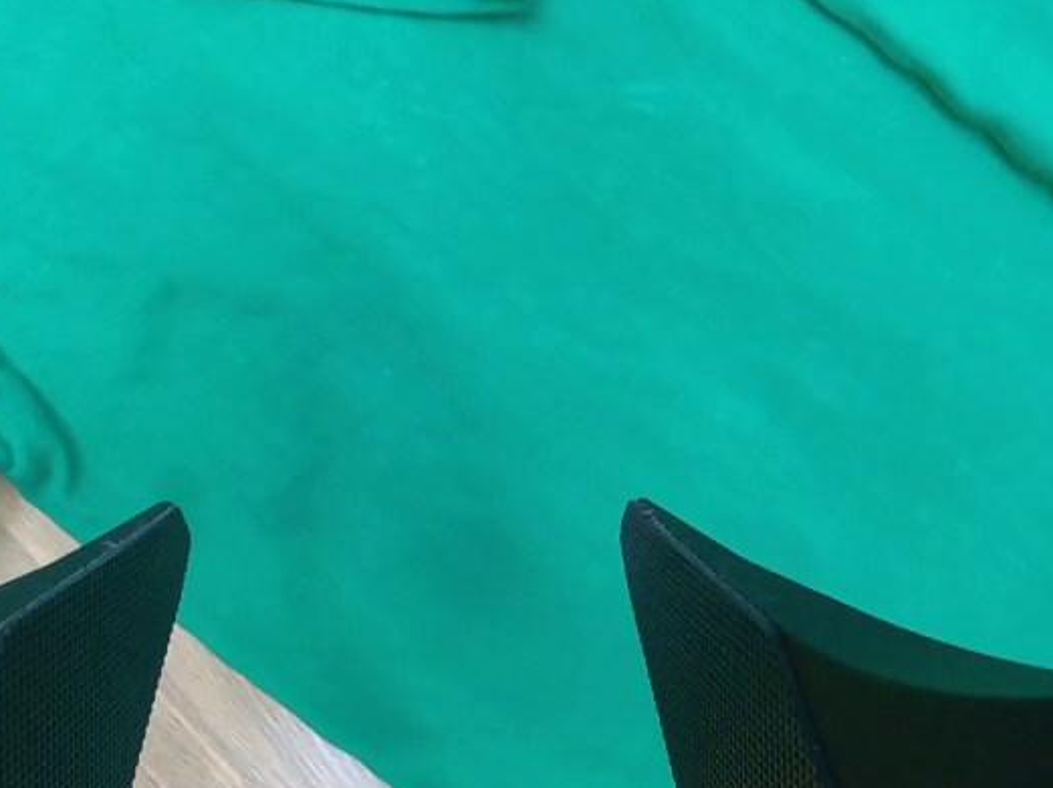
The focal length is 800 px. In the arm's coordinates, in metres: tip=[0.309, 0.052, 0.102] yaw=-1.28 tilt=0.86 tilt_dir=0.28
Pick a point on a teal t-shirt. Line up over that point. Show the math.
Teal t-shirt: pixel (477, 240)
Spot straight below the gripper: (405, 476)
Offset right in the picture ≈ 0.022 m
Offset up in the picture ≈ 0.070 m
Picture right, in the arm's axes = (cos(yaw), sin(yaw)) = (cos(-1.28), sin(-1.28)) = (0.287, -0.958)
Picture up, in the arm's axes = (-sin(yaw), cos(yaw)) = (0.958, 0.287)
Move = offset right · picture right + offset up · picture up = 0.022 · (0.287, -0.958) + 0.070 · (0.958, 0.287) = (0.073, -0.001) m
Target = tip + move = (0.309, 0.052) + (0.073, -0.001) = (0.382, 0.051) m
Distance to move = √(0.073² + (-0.001)²) = 0.073 m
Lined up before the move (within 0.02 m)? 0.073 ≥ 0.02, so no
